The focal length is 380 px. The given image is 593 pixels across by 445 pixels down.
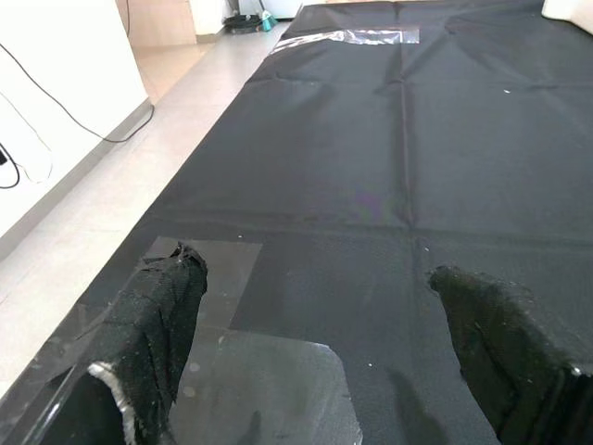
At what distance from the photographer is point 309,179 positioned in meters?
0.265

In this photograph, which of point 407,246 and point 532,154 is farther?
point 532,154

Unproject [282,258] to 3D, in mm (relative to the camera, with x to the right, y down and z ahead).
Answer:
(-9, 21, 213)

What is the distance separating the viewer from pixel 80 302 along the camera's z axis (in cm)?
21.0

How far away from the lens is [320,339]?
6.82 inches

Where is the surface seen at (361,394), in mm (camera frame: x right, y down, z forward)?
(26, 71, 153)

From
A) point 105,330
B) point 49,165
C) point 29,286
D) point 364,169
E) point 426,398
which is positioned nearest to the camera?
point 105,330

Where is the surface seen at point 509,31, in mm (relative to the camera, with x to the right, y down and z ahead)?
(257, -231, 452)

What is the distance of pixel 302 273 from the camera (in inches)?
8.03

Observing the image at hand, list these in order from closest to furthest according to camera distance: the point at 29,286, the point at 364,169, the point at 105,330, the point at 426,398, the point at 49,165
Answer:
the point at 105,330
the point at 426,398
the point at 364,169
the point at 29,286
the point at 49,165

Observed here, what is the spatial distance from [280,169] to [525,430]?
0.228m

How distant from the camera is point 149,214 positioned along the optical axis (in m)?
0.252

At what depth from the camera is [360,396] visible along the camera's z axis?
0.152m

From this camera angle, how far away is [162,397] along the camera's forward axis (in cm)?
7.2

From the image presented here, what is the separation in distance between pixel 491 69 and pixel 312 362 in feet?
1.187

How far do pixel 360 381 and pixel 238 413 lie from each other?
0.052 meters

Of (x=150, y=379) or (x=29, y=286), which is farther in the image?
(x=29, y=286)

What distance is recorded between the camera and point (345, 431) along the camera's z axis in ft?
0.467

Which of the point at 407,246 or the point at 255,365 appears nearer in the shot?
the point at 255,365

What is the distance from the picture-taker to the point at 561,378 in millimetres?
59

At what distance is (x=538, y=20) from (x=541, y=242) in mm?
417

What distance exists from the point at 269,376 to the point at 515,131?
0.268 metres

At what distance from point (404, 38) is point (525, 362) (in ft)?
1.553
